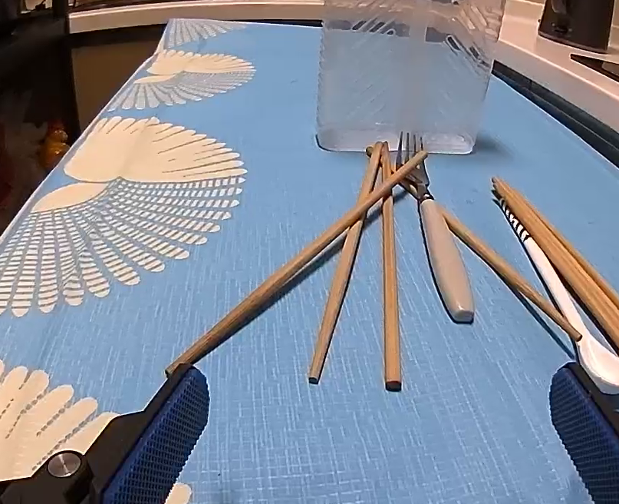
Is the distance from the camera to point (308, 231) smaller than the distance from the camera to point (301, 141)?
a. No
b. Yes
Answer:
b. Yes
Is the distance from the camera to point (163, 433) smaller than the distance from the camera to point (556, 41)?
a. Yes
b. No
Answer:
a. Yes
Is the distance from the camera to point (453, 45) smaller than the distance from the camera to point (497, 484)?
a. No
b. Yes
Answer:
a. No
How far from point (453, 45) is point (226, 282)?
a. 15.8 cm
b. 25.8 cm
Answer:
b. 25.8 cm
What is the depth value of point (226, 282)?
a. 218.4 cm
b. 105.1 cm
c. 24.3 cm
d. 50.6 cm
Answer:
c. 24.3 cm
